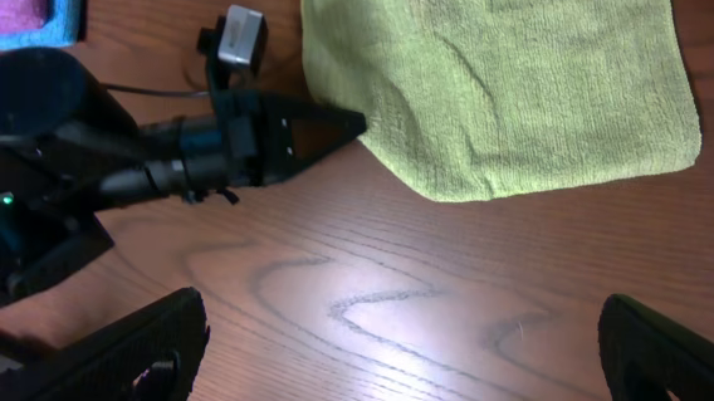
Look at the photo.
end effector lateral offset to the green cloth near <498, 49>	0.079 metres to the right
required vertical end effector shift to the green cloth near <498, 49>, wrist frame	0.025 metres up
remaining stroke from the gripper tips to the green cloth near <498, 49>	0.272 metres
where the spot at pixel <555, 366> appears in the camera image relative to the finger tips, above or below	below
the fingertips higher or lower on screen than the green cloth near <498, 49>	lower
